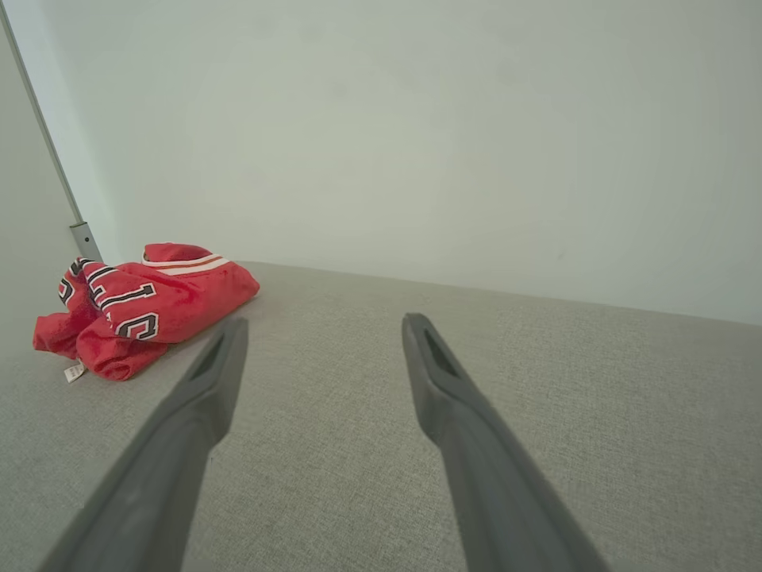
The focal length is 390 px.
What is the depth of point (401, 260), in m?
0.666
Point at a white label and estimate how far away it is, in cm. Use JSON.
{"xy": [68, 372], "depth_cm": 39.6}
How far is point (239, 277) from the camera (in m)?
0.447
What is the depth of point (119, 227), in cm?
111.8
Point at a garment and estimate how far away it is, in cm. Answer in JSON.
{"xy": [142, 304], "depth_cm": 35.6}
